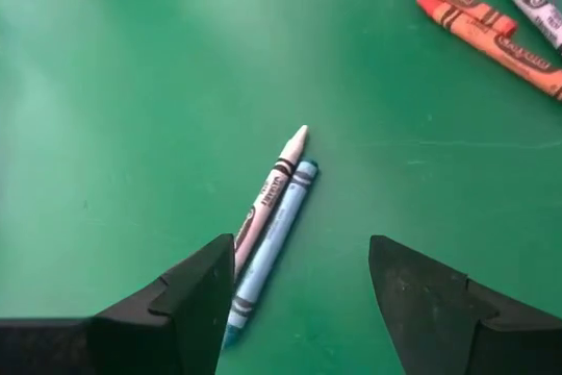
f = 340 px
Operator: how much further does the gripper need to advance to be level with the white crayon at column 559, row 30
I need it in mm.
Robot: Around 60 mm.
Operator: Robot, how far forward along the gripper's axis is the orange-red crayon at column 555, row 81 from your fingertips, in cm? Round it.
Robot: Around 4 cm.
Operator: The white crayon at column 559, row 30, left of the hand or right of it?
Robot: Right.
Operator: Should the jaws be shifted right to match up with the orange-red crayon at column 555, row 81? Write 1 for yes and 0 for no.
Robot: 1
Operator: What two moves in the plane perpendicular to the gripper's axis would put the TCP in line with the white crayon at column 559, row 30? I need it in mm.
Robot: Right by 111 mm and up by 71 mm.
